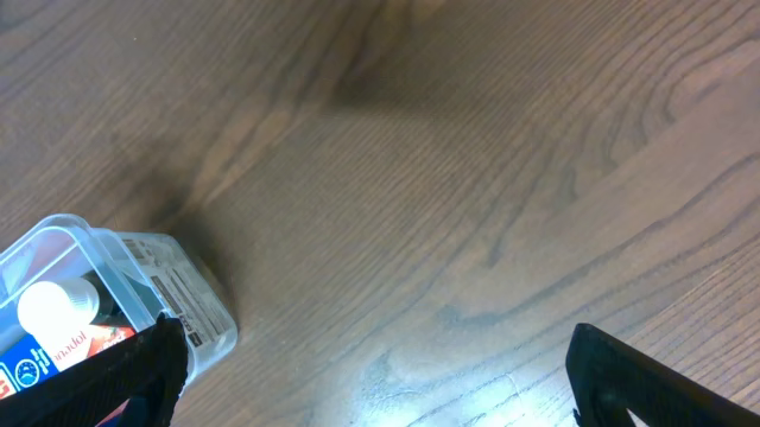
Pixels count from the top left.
Prompt: I'm aiming for the container located at [144, 267]: left or right from here?
Options: right | left
Response: left

Prompt: from the fingertips, is the bottle cap located at [59, 304] under 400 mm away
Options: Yes | No
Response: Yes

Prompt: gripper pushed 300 mm where it points... still short of the container located at [144, 267]?
Options: No | Yes
Response: No

